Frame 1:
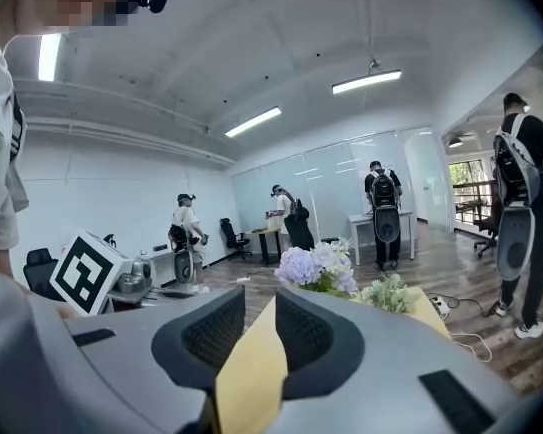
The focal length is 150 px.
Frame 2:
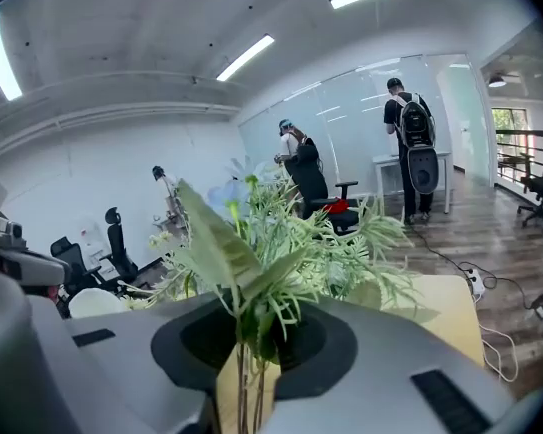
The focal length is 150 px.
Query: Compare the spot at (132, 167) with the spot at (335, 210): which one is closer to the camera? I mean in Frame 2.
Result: The spot at (335, 210).
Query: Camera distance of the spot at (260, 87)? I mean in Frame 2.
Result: 10.6 feet.
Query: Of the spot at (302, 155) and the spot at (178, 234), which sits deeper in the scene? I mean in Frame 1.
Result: The spot at (302, 155).
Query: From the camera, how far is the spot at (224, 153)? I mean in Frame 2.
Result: 13.1 feet.
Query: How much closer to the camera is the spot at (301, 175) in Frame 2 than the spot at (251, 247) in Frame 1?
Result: 10.4 feet.
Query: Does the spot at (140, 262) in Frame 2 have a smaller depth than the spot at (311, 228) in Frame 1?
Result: Yep.
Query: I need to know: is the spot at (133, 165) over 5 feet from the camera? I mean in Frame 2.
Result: Yep.
